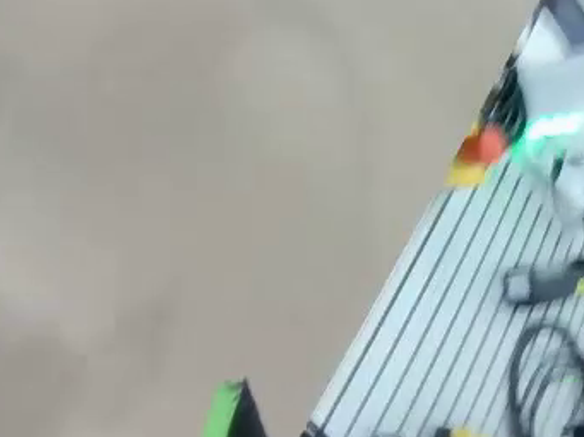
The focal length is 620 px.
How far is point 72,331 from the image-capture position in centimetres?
36.3

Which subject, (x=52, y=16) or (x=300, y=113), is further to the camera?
(x=300, y=113)

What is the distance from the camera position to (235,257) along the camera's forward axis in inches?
17.08

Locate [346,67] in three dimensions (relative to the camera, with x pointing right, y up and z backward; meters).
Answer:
(0.044, 0.125, -0.502)

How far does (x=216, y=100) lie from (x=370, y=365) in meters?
0.370

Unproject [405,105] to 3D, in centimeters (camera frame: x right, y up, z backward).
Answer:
(10.0, 10.2, -54.1)

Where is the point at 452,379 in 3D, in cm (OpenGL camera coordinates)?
(19.8, -20.5, -74.2)

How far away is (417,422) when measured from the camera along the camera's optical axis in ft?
2.295

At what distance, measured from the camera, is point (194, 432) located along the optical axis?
402mm

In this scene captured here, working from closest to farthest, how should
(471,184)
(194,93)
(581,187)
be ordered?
1. (194,93)
2. (471,184)
3. (581,187)

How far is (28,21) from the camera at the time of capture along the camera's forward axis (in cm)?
35.2

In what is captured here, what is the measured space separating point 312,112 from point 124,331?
0.721ft

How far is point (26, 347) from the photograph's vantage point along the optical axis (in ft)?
1.133

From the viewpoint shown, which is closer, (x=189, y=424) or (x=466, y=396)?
(x=189, y=424)

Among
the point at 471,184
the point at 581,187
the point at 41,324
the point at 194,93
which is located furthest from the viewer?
the point at 581,187

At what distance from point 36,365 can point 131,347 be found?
63mm

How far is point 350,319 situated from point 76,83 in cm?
27.2

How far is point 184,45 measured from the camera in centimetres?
41.7

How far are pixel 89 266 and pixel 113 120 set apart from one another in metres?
0.093

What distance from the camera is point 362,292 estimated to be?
49.6 centimetres

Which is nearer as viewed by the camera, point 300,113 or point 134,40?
point 134,40

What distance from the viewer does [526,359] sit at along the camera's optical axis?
2.725ft

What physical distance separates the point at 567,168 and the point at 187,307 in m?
0.667
